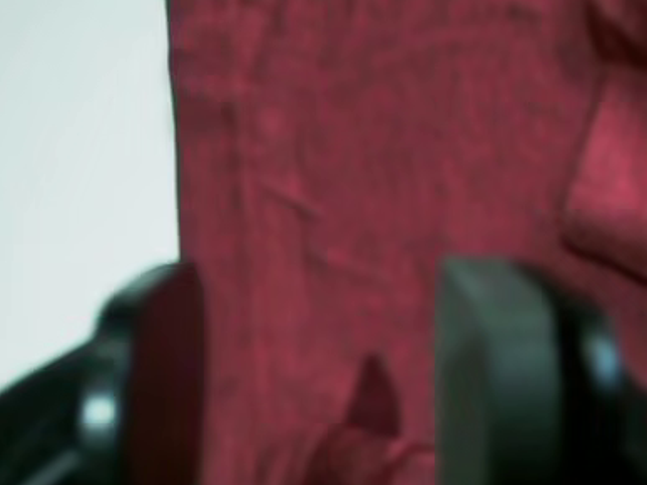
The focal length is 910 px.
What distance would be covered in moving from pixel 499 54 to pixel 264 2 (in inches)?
2.86

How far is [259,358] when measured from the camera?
226 mm

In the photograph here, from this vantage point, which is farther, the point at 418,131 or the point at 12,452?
the point at 418,131

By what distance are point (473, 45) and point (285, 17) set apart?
0.057m

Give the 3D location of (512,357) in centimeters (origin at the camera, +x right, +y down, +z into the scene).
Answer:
(1.8, 1.1, 8.5)

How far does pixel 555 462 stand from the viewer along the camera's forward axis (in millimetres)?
81

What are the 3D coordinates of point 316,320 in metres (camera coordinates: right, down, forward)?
(-0.002, 0.020, 0.224)

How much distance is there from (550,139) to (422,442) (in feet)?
0.248

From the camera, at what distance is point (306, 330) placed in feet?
0.735

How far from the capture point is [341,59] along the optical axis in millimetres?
248

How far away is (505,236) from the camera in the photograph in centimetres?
21.1

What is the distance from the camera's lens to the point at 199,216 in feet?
0.826

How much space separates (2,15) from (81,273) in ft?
0.346

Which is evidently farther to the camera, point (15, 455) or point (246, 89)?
point (246, 89)

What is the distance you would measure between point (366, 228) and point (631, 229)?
6.3 centimetres

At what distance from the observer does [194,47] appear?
10.76 inches

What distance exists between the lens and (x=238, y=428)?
8.70 inches

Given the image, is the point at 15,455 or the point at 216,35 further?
the point at 216,35

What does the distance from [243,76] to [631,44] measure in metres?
0.103

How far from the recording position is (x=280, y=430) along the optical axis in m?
0.215

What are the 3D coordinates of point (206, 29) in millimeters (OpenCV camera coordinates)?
(-33, -59, 273)
